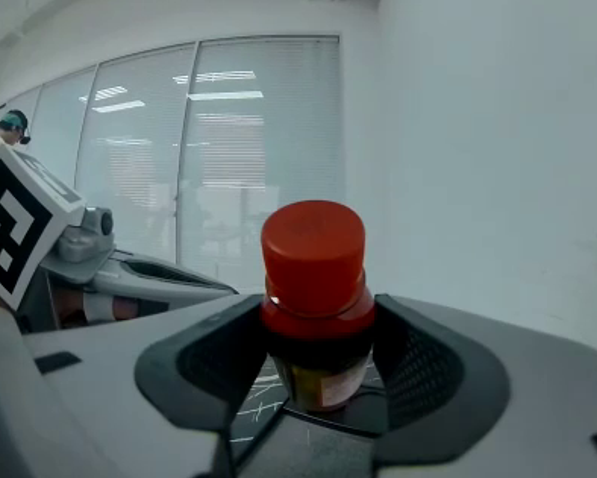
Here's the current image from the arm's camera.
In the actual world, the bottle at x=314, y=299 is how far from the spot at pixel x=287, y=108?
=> 1.49 meters
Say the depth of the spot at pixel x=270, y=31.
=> 1.19 meters
